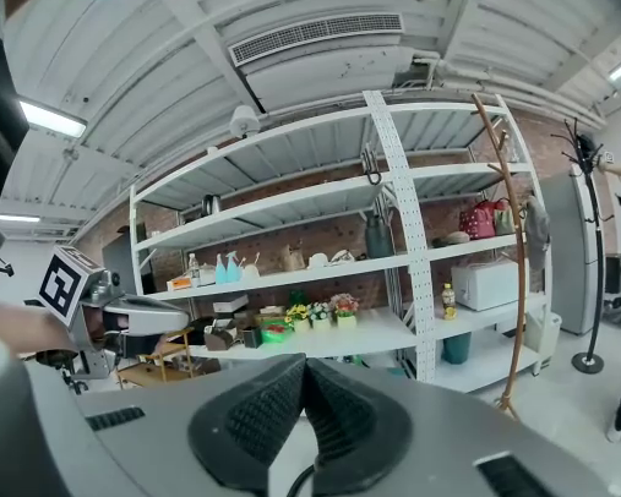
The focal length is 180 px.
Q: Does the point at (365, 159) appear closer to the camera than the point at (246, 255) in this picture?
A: yes
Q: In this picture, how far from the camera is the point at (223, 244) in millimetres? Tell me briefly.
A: Roughly 1732 mm.
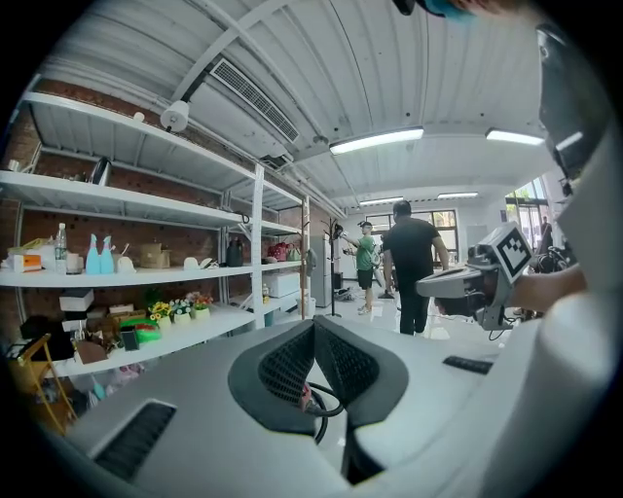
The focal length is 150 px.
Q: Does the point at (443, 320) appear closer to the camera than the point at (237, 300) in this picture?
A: no
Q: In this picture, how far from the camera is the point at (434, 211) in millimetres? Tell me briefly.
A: Roughly 4547 mm.
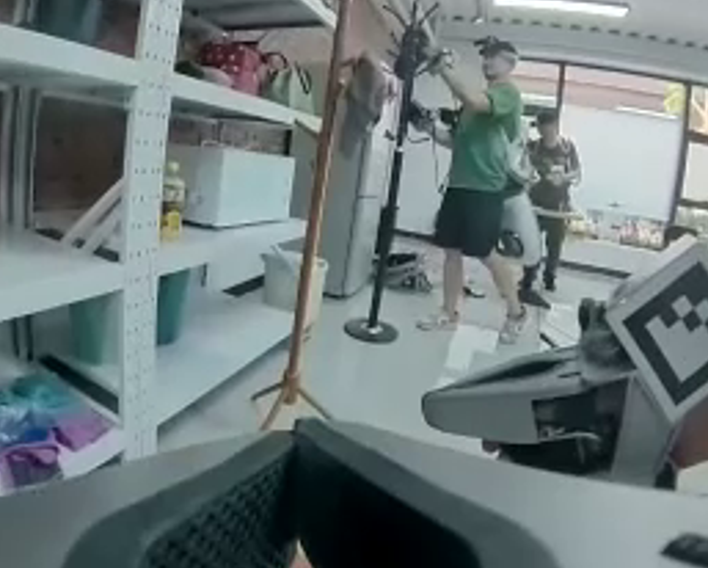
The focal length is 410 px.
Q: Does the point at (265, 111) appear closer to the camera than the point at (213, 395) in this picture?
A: yes
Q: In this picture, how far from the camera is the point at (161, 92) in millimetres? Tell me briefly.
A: Roughly 754 mm.
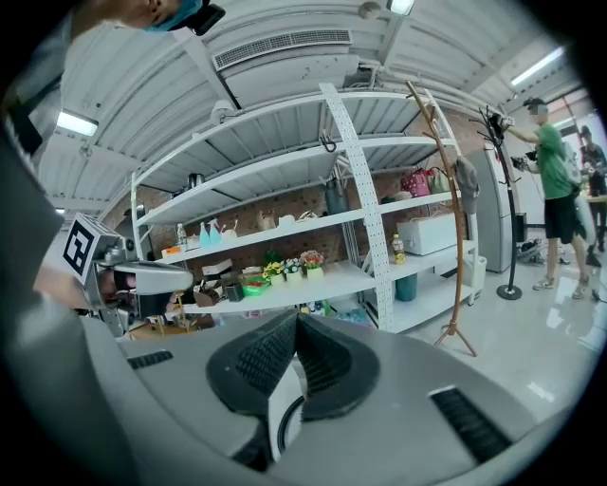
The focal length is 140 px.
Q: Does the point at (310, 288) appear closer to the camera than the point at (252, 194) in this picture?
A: yes
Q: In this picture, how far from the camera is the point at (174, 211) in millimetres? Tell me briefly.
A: Roughly 988 mm.
